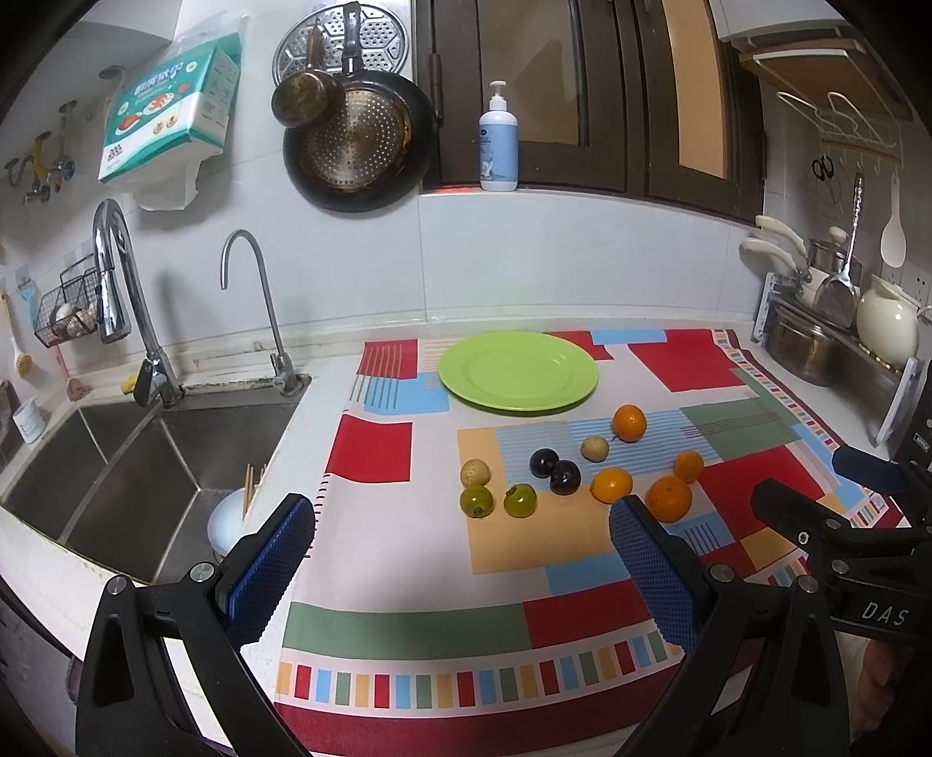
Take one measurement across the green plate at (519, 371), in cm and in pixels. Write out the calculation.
Physical span ~ 21.8 cm
Opposite edges: (438, 372), (597, 372)
Span in the image = 597 - 438 = 159 px
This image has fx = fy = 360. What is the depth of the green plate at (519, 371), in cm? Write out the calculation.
Depth = focal length * physical span / span in the image = 360 * 21.8 / 159 = 49.4 cm
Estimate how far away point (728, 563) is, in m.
0.221
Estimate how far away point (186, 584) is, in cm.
5.5
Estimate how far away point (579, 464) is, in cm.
34.6
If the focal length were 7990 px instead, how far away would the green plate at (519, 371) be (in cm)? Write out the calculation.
Depth = focal length * physical span / span in the image = 7990 * 21.8 / 159 = 1095.5 cm
